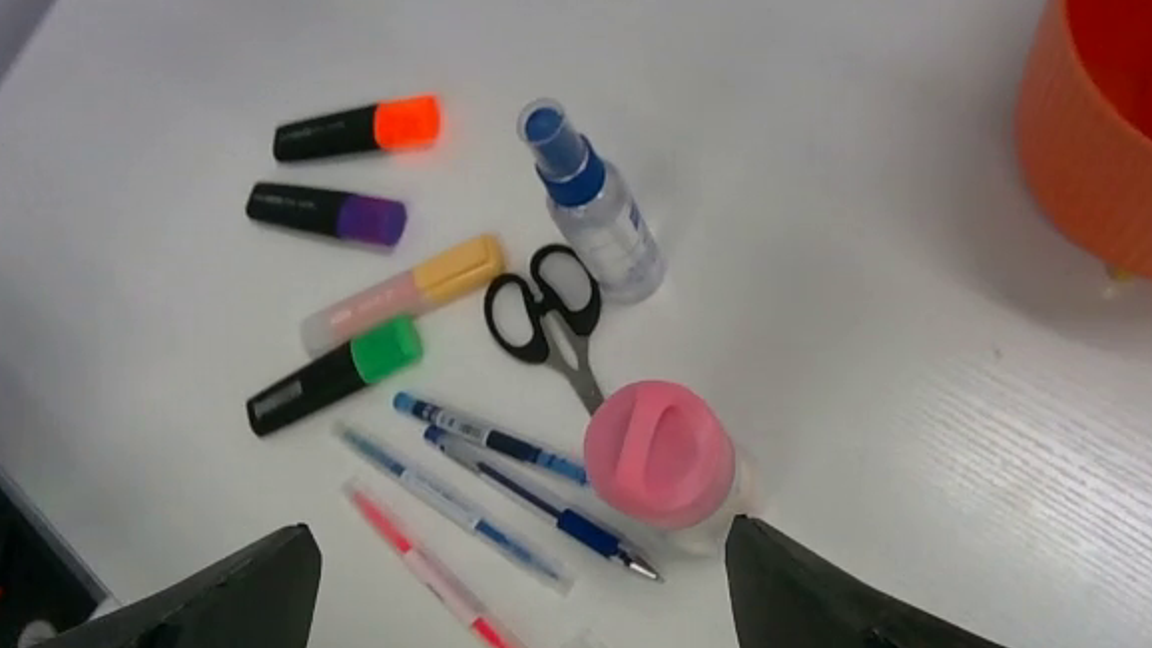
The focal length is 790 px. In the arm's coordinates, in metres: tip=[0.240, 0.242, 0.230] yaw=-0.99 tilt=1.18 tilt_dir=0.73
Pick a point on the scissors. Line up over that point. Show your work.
Scissors: at (573, 322)
Going straight down, the gripper lands at: (699, 608)
Error right in the image ≈ -0.050 m
Error up in the image ≈ 0.135 m
Image right, in the arm's axes = (cos(yaw), sin(yaw)) = (cos(-0.99), sin(-0.99)) = (0.549, -0.836)
Image up, in the arm's axes = (-sin(yaw), cos(yaw)) = (0.836, 0.549)
Move = error right × image right + error up × image up = -0.050 × (0.549, -0.836) + 0.135 × (0.836, 0.549) = (0.085, 0.116) m
New position = tip + move = (0.240, 0.242) + (0.085, 0.116) = (0.325, 0.358) m
Length of the move = √(0.085² + 0.116²) = 0.144 m
Lined up before the move (within 0.02 m)? 0.144 ≥ 0.02, so no
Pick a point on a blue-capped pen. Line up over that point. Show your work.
Blue-capped pen: at (580, 529)
Going straight down, the gripper lands at: (699, 608)
Error right in the image ≈ -0.049 m
Error up in the image ≈ 0.036 m
Image right, in the arm's axes = (cos(yaw), sin(yaw)) = (cos(-0.99), sin(-0.99)) = (0.549, -0.836)
Image up, in the arm's axes = (-sin(yaw), cos(yaw)) = (0.836, 0.549)
Move = error right × image right + error up × image up = -0.049 × (0.549, -0.836) + 0.036 × (0.836, 0.549) = (0.003, 0.061) m
New position = tip + move = (0.240, 0.242) + (0.003, 0.061) = (0.243, 0.303) m
Length of the move = √(0.003² + 0.061²) = 0.061 m
Lined up before the move (within 0.02 m)? 0.061 ≥ 0.02, so no
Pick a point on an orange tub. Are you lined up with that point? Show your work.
Orange tub: at (1099, 102)
Going straight down, the gripper lands at: (699, 608)
Error right in the image ≈ 0.146 m
Error up in the image ≈ 0.139 m
Image right, in the arm's axes = (cos(yaw), sin(yaw)) = (cos(-0.99), sin(-0.99)) = (0.549, -0.836)
Image up, in the arm's axes = (-sin(yaw), cos(yaw)) = (0.836, 0.549)
Move = error right × image right + error up × image up = 0.146 × (0.549, -0.836) + 0.139 × (0.836, 0.549) = (0.196, -0.046) m
New position = tip + move = (0.240, 0.242) + (0.196, -0.046) = (0.436, 0.196) m
Length of the move = √(0.196² + (-0.046)²) = 0.201 m
Lined up (within 0.02 m)? 0.201 ≥ 0.02, so no
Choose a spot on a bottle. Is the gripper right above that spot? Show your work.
Bottle: at (594, 212)
Going straight down, the gripper lands at: (699, 608)
Error right in the image ≈ -0.015 m
Error up in the image ≈ 0.141 m
Image right, in the arm's axes = (cos(yaw), sin(yaw)) = (cos(-0.99), sin(-0.99)) = (0.549, -0.836)
Image up, in the arm's axes = (-sin(yaw), cos(yaw)) = (0.836, 0.549)
Move = error right × image right + error up × image up = -0.015 × (0.549, -0.836) + 0.141 × (0.836, 0.549) = (0.110, 0.090) m
New position = tip + move = (0.240, 0.242) + (0.110, 0.090) = (0.350, 0.332) m
Length of the move = √(0.110² + 0.090²) = 0.142 m
Lined up (within 0.02 m)? 0.142 ≥ 0.02, so no
